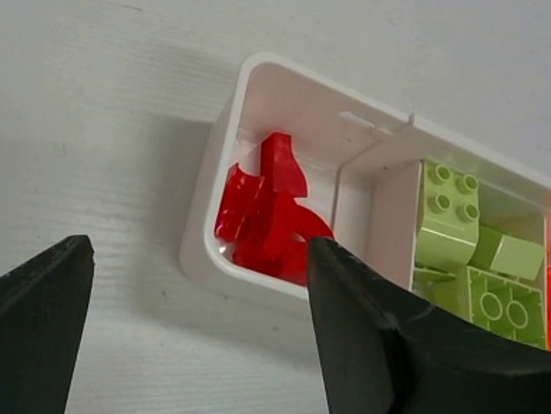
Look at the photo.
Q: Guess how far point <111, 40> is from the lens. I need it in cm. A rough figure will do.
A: Approximately 27 cm
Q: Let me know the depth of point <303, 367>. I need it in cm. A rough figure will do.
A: Approximately 27 cm
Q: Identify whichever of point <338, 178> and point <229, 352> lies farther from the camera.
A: Point <338, 178>
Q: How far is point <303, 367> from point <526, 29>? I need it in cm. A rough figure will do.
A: Approximately 32 cm
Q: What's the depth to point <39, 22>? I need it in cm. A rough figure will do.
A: Approximately 26 cm
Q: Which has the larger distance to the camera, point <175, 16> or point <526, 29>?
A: Point <526, 29>
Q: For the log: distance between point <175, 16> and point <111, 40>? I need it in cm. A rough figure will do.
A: Approximately 4 cm
